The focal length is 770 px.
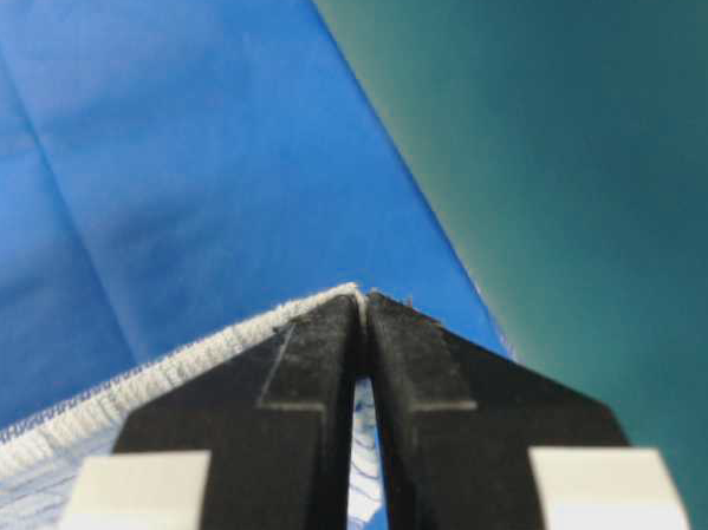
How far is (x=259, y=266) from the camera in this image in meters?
0.382

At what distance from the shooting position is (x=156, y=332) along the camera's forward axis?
36.1 centimetres

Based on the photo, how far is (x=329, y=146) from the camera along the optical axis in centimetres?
41.7

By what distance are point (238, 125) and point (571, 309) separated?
0.655 feet

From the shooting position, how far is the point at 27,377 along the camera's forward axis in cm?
34.5

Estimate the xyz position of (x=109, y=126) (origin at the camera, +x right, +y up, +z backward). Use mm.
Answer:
(-129, 73, -406)

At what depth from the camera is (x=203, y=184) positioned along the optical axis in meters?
0.398

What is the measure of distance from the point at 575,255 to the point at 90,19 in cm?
29.6

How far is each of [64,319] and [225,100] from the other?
0.147 m

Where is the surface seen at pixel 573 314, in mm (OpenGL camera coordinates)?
(110, -25, -383)

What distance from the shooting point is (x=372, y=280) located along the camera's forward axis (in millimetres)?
385

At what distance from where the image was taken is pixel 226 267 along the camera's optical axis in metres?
0.380

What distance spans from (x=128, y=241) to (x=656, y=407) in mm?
267

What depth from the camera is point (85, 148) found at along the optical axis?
0.399 metres

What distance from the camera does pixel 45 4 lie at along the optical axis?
0.435m

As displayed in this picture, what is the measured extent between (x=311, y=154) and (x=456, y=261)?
97 millimetres

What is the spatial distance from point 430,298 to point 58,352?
0.179m

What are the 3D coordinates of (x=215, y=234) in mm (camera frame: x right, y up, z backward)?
(-70, 15, -387)
